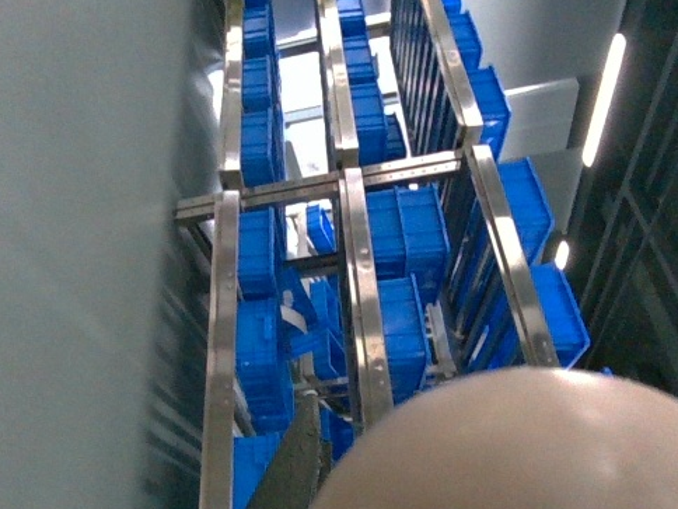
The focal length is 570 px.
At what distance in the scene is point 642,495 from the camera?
0.064 meters

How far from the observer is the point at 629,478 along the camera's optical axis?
0.065 metres

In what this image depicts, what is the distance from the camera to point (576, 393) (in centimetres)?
7.6

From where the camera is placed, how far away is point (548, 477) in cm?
6.7

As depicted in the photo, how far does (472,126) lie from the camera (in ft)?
7.779

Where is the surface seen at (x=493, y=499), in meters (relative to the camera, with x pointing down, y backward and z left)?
(0.029, -0.067, -0.018)

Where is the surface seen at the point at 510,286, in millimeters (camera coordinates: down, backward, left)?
(111, -1943, -584)

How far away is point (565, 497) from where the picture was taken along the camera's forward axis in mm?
65

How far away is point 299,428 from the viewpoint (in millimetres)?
109

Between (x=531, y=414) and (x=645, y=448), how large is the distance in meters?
0.013

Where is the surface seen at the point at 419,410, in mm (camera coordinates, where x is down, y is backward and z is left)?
(23, -82, -12)

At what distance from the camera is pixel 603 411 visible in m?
0.073

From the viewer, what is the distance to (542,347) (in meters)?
1.787
